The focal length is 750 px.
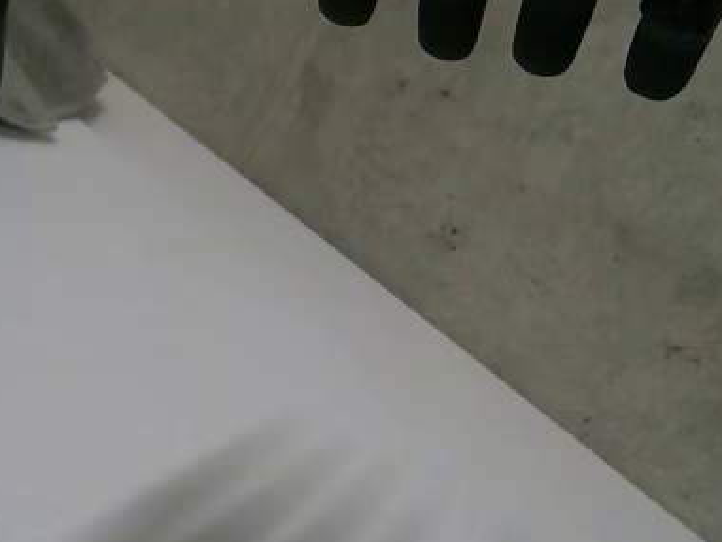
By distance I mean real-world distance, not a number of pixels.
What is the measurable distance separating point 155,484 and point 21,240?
16.1 cm

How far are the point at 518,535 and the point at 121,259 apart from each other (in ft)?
0.882

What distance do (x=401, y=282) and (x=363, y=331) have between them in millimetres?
144

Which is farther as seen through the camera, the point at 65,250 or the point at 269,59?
the point at 269,59

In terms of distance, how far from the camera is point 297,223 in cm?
69.6

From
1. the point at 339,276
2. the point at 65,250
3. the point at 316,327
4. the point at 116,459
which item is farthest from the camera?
the point at 339,276

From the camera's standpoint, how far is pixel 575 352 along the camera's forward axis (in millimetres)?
631

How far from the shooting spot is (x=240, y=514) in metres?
0.283

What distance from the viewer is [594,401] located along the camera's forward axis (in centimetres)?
62.9

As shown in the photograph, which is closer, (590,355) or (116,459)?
(116,459)

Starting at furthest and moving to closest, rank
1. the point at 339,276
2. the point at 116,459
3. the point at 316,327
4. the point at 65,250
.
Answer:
the point at 339,276, the point at 316,327, the point at 65,250, the point at 116,459

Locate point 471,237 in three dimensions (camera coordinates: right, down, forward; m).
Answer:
(0.095, -0.029, 0.655)

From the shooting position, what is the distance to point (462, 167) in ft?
2.144

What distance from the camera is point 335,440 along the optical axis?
0.378m

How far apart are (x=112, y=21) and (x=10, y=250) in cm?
49.6

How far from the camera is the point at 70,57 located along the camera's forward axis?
554 millimetres

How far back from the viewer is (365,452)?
15.22 inches

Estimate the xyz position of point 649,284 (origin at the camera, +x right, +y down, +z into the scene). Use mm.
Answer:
(228, 11, 607)

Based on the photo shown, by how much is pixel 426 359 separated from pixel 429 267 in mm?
118

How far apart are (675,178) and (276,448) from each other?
41.1 cm

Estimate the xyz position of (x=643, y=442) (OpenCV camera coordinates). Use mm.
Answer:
(232, 142, 618)

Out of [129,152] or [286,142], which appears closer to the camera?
[129,152]

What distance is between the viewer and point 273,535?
0.284 meters
